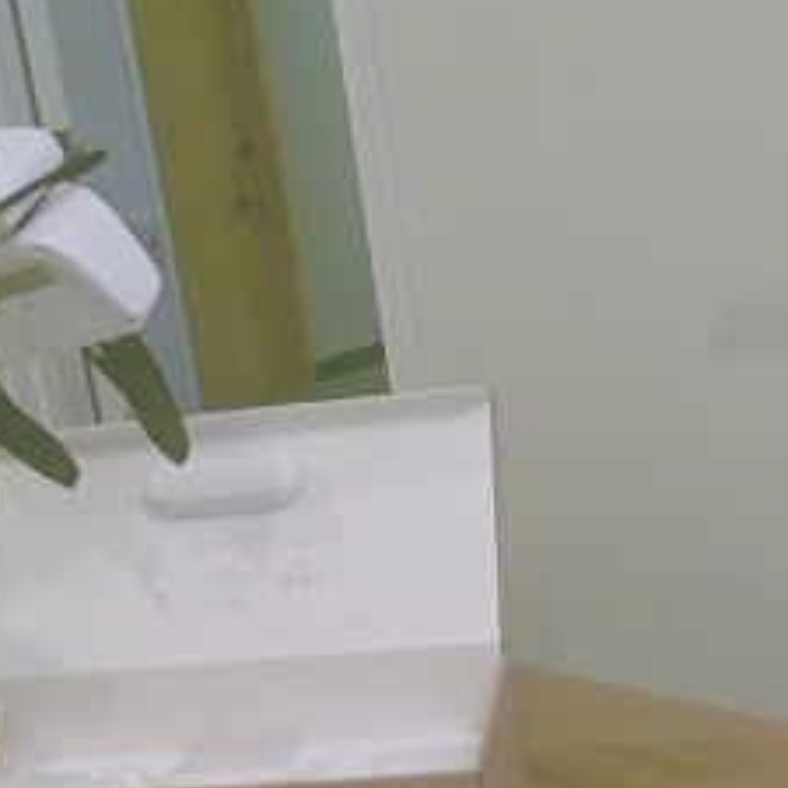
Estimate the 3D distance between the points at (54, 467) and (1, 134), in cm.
21.4
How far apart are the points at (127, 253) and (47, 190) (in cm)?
4.9
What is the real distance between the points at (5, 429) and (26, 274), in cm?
13.2
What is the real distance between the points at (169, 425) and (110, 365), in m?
0.06
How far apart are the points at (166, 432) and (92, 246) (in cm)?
13.2
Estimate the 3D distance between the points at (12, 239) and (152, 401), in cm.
12.9
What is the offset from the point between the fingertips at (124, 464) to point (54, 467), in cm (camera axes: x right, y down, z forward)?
-4.3, 0.2, 0.6
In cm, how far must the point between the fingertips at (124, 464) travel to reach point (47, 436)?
5.0
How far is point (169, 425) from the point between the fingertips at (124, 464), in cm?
5.4
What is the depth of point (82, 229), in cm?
68.1
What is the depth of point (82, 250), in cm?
67.7
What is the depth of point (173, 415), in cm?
78.5
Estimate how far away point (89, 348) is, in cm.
73.7
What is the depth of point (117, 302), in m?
0.70
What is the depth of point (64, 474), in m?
0.83
